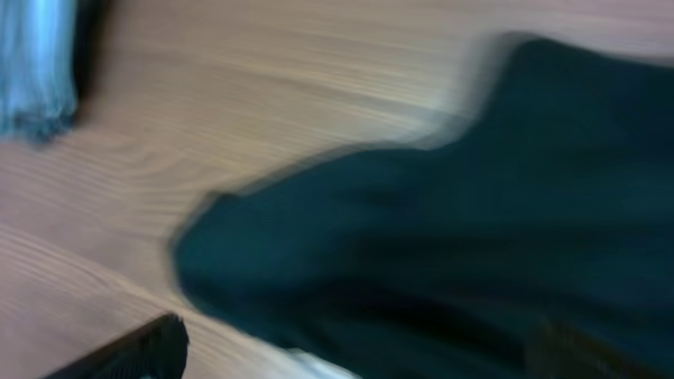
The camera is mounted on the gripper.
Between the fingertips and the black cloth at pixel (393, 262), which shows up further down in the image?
The fingertips.
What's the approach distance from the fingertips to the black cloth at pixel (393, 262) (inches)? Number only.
6.5
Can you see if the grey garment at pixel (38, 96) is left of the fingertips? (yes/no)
Yes.
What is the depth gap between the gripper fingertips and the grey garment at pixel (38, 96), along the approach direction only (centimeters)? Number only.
23.5
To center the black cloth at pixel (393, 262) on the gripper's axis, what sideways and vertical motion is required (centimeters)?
2.8 to the right, then 8.9 down
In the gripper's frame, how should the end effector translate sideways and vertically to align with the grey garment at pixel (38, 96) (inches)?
10.5 to the left, then 1.0 up
